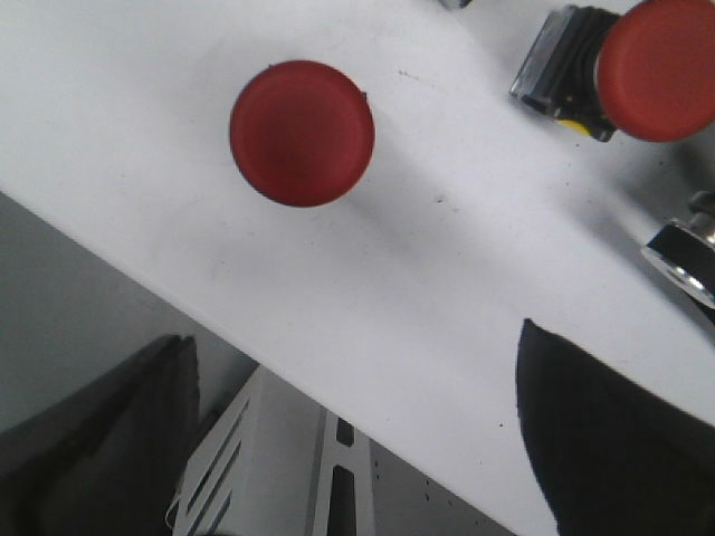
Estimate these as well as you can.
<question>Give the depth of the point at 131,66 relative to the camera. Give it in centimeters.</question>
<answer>20.5</answer>
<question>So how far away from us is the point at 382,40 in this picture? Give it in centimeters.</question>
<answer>20.8</answer>
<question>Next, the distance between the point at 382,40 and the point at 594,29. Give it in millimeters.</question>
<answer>74</answer>
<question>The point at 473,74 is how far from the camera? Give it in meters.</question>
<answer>0.214</answer>
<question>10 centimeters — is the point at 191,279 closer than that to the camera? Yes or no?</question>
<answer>no</answer>
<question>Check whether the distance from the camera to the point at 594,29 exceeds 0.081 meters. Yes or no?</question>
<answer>yes</answer>
